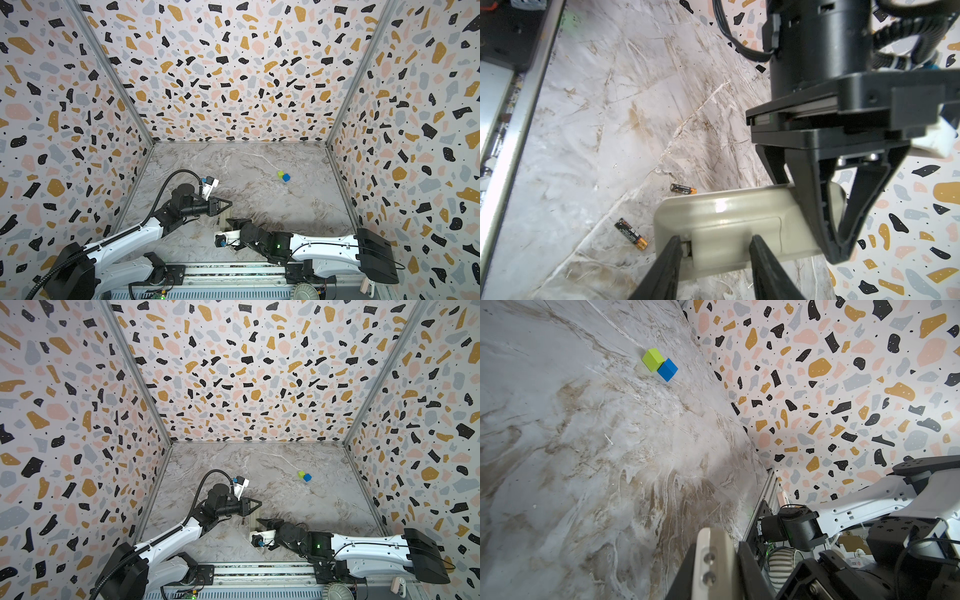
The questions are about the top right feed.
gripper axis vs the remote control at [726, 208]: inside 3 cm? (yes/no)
yes

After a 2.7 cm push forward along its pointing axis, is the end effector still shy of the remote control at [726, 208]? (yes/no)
no

